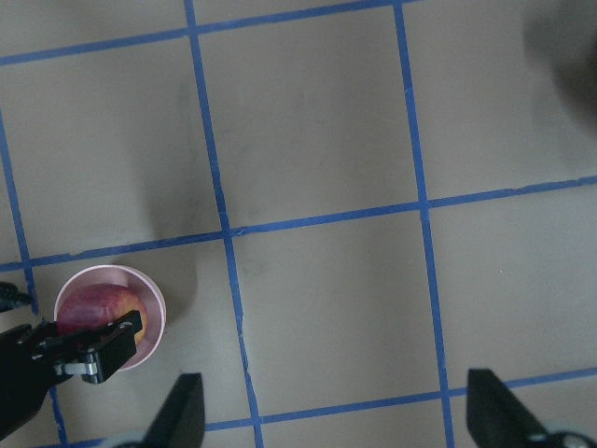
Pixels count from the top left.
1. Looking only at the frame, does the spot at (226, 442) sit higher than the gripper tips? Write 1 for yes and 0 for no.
0.
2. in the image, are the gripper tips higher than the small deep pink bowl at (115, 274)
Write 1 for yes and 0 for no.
0.
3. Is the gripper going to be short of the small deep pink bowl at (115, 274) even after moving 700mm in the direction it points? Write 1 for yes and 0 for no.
0
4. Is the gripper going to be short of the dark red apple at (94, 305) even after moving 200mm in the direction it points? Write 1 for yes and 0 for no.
1
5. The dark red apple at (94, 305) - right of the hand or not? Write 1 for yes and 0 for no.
0
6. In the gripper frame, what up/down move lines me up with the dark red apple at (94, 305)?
The gripper should go 50mm down.
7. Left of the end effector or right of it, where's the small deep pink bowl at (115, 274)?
Left, as far as I can tell.
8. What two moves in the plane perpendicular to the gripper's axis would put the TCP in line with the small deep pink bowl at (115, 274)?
Shift 220mm to the left and 30mm down.
